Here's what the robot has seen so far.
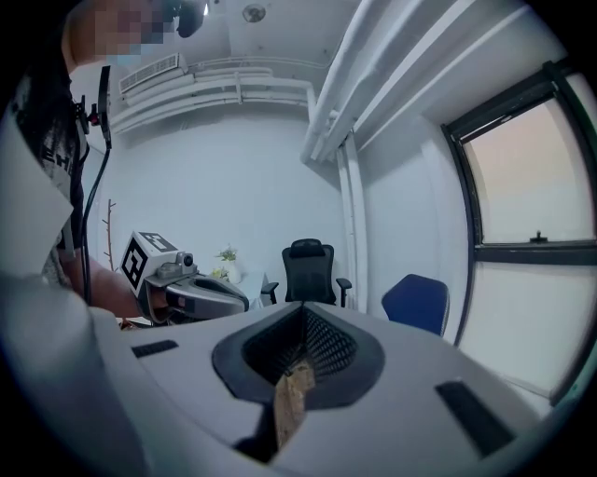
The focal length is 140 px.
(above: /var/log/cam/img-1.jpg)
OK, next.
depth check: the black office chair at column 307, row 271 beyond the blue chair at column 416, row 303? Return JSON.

{"answer": true}

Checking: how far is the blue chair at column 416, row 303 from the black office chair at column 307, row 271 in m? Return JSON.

{"answer_m": 0.95}

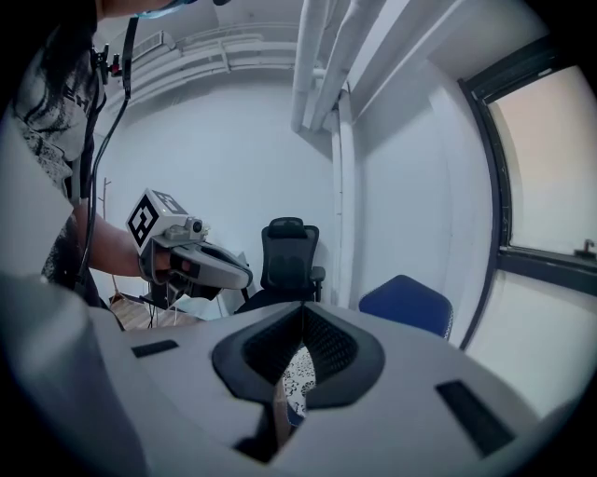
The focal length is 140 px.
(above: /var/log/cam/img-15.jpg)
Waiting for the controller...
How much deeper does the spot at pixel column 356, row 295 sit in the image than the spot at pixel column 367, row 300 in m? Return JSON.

{"answer_m": 0.55}

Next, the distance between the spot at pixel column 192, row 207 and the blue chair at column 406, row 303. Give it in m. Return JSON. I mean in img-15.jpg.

{"answer_m": 1.81}

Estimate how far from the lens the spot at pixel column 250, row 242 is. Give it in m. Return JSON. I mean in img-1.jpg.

{"answer_m": 1.45}

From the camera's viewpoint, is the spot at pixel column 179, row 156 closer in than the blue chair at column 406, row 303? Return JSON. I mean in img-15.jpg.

{"answer": false}

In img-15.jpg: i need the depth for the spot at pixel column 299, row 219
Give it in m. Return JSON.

{"answer_m": 1.17}

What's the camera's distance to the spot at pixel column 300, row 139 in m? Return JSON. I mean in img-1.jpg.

{"answer_m": 1.61}

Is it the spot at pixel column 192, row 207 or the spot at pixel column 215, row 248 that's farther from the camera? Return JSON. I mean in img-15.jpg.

{"answer": "spot at pixel column 192, row 207"}

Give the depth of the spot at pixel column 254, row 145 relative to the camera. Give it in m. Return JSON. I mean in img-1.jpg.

{"answer_m": 1.50}

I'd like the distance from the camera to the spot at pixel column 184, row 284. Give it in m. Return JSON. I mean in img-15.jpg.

{"answer_m": 0.17}

